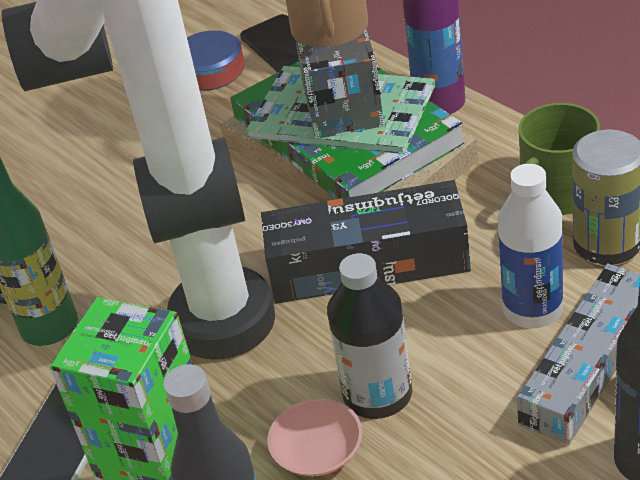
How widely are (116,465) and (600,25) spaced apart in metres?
1.900

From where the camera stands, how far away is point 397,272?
4.182 feet

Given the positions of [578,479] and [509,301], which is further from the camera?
[509,301]

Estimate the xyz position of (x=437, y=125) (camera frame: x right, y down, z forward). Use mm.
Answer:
(123, -120, 1366)

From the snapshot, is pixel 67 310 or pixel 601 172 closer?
pixel 601 172

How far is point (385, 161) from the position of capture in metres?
1.333

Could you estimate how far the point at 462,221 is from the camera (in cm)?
124.6

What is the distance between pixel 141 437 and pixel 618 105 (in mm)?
1686

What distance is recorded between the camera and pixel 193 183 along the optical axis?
44.03 inches

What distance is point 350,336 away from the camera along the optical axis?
1.095 meters

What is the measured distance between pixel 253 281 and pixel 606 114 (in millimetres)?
1363

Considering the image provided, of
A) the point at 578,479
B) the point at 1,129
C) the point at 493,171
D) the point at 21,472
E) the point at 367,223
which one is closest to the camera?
the point at 578,479

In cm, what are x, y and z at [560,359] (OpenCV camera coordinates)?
(20.9, 10.4, 113.5)

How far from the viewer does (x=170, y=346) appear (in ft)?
3.256

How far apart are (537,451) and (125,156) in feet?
2.057

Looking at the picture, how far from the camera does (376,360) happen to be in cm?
111.2

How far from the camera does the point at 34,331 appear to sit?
1.275 metres
